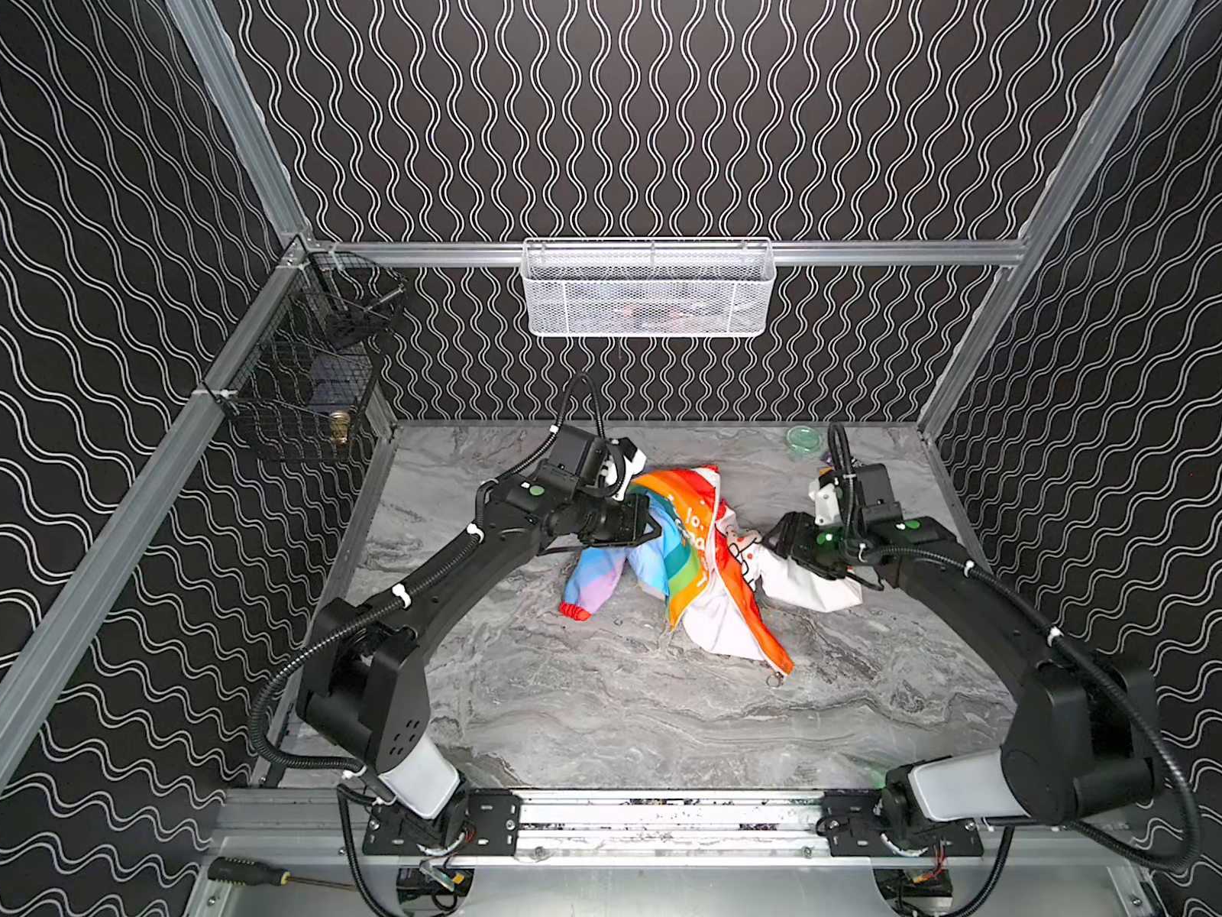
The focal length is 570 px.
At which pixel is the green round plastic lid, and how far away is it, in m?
(802, 437), 1.182 m
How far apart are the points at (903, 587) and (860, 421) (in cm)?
73.8
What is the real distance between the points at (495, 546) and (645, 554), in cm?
29.6
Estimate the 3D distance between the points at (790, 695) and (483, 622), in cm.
50.2
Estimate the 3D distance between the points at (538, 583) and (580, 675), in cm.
18.1
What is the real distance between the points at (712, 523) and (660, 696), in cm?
29.7
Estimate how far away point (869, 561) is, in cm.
63.8
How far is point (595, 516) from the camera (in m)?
0.699
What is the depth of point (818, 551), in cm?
76.2
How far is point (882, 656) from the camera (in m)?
0.906
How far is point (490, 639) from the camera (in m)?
0.927
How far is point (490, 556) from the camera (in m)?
0.539
